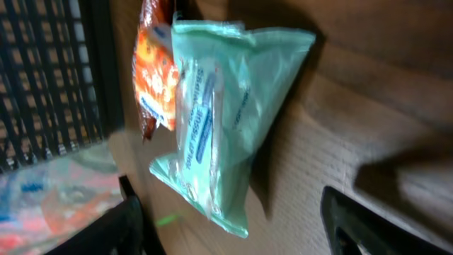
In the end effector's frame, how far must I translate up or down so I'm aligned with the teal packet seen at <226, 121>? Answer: The TCP, moving up or down in gripper coordinates to center on the teal packet seen at <226, 121>, needs to go 3 centimetres up.
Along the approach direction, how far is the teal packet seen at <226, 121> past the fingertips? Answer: The teal packet seen at <226, 121> is 3 centimetres ahead.
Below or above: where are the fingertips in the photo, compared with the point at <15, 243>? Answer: The fingertips appear above the point at <15, 243> in the photo.
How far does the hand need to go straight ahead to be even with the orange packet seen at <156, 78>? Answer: That'd be 10 centimetres.
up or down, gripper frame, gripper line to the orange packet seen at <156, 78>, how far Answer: The orange packet seen at <156, 78> is 3 centimetres up.
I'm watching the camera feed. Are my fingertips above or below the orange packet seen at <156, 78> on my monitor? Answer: The fingertips appear below the orange packet seen at <156, 78> in the camera image.
